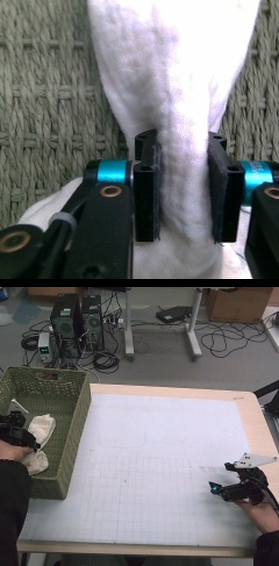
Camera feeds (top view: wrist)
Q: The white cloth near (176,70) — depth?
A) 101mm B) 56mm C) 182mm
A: A
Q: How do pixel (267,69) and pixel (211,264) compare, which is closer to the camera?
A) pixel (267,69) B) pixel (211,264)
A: B
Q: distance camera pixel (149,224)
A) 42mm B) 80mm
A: B
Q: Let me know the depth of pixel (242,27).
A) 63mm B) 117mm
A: B
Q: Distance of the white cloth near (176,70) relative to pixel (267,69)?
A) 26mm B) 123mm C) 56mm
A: C
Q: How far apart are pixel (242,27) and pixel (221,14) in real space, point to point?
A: 12mm
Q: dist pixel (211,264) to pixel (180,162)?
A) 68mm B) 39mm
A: B
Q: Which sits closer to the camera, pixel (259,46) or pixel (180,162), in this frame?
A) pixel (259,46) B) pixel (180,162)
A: B
